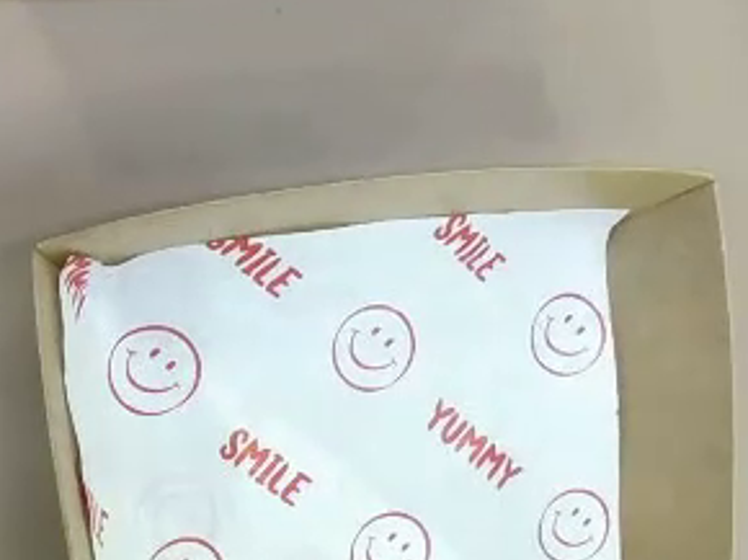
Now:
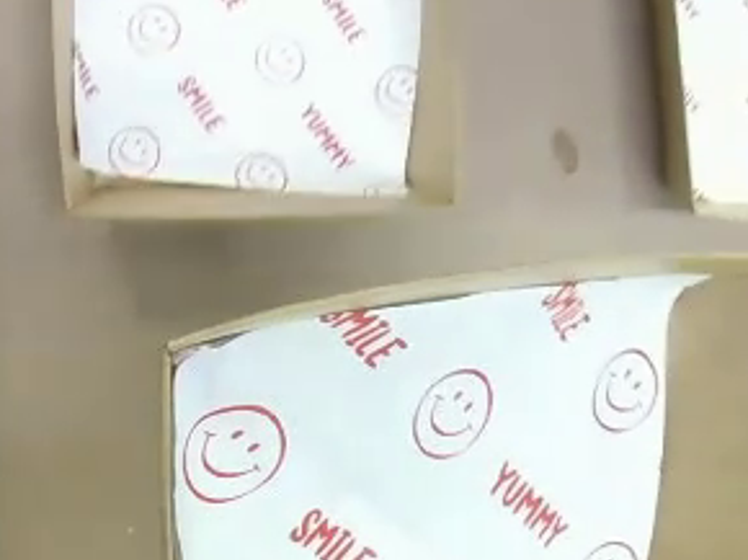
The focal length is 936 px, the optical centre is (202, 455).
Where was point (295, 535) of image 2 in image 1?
moved
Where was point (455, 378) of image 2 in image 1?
moved
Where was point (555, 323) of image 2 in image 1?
moved
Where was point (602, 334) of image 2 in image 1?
moved
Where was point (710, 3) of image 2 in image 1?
out of view
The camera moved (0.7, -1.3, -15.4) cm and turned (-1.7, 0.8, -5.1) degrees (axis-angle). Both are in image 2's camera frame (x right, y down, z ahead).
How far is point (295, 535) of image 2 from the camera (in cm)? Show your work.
Match in image 1: it moved, so can't triangulate
Depth by eye: about 14.4 cm
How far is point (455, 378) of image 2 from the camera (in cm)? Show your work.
Match in image 1: it moved, so can't triangulate
Depth by eye: about 14.8 cm
